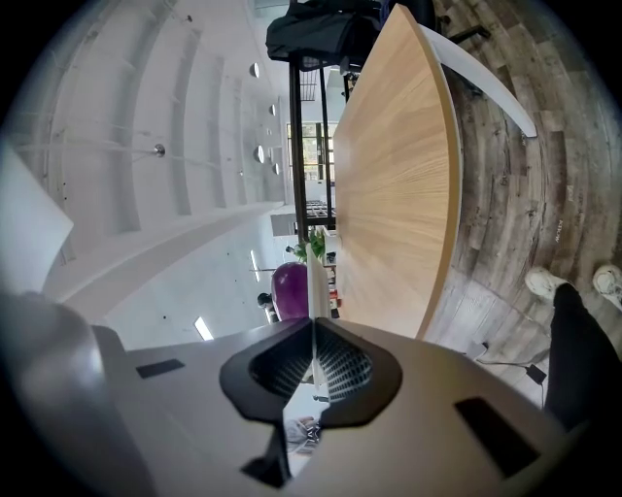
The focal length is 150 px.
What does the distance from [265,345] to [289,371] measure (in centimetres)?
2.9

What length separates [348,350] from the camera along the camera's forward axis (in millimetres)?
69

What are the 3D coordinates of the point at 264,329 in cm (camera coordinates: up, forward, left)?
(-5.1, 8.3, 3.0)

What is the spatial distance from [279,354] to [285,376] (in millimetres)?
19

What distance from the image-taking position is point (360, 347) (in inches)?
2.53

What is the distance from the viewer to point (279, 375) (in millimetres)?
67

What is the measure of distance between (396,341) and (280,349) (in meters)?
0.062

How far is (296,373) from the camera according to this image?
8.1cm

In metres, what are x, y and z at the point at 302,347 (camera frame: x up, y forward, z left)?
(-0.067, 0.087, 0.006)

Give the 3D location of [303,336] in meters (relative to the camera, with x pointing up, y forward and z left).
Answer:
(-0.059, 0.089, 0.006)

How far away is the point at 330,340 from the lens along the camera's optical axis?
0.271 feet

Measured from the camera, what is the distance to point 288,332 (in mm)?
81

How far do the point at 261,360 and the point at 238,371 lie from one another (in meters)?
0.014

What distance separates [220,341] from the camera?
6.5 centimetres

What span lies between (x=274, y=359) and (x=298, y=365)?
3.0 centimetres

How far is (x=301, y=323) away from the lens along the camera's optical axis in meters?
0.093

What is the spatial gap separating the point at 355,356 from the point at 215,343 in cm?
7.5

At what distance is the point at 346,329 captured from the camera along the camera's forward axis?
0.271ft
